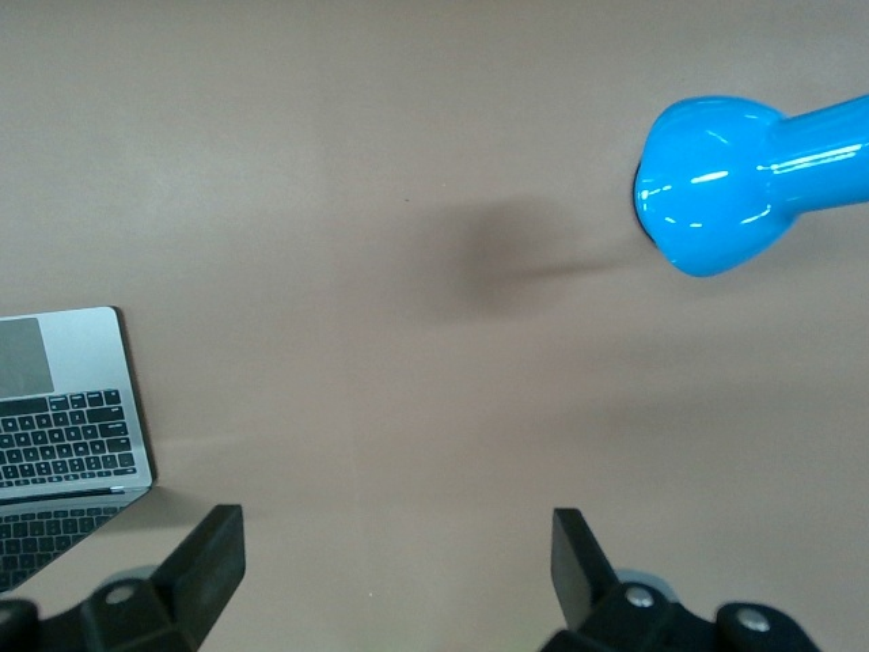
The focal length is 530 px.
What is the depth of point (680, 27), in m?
0.535
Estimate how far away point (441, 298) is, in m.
0.576
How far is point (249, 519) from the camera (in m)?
0.615
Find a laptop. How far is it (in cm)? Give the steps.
Pixel: (74, 451)
Endpoints: (76, 310), (76, 542)
Apparent size = 542 - 310 = 232 px
Actual size ~ 23.9 cm
Distance = focal length * actual size / apparent size = 530 * 23.9 / 232 = 54.6 cm
